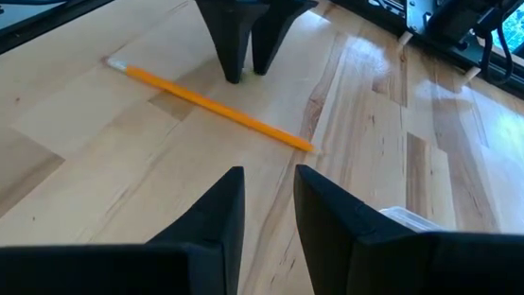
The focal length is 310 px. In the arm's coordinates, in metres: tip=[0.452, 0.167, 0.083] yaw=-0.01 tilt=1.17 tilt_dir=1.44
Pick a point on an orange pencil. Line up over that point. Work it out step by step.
Orange pencil: pixel (209, 104)
Going straight down, the gripper lands at: (213, 268)
Error right in the image ≈ -0.014 m
Error up in the image ≈ 0.120 m
Image right, in the arm's axes = (cos(yaw), sin(yaw)) = (cos(-0.01), sin(-0.01)) = (1.000, -0.010)
Image up, in the arm's axes = (-sin(yaw), cos(yaw)) = (0.010, 1.000)
Move = error right × image right + error up × image up = -0.014 × (1.000, -0.010) + 0.120 × (0.010, 1.000) = (-0.013, 0.120) m
Target = tip + move = (0.452, 0.167) + (-0.013, 0.120) = (0.439, 0.287) m
Length of the move = √((-0.013)² + 0.120²) = 0.121 m
Lined up before moving (within 0.02 m)? 0.121 ≥ 0.02, so no
